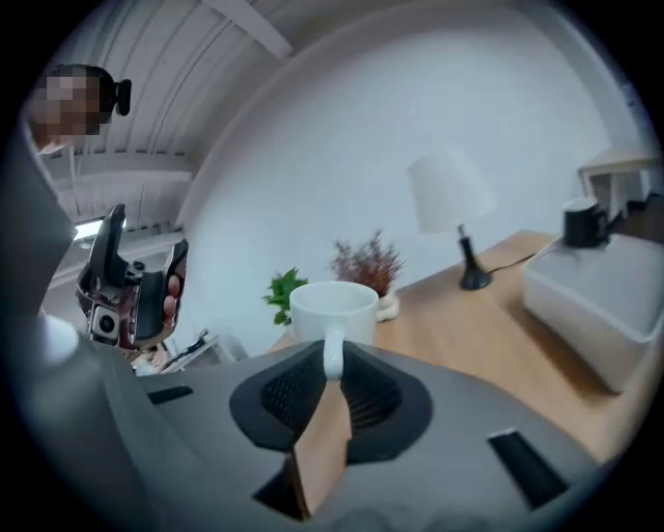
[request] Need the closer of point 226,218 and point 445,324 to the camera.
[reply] point 445,324
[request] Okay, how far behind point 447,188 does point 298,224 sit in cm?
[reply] 102.1
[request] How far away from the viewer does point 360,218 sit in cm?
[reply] 111.8
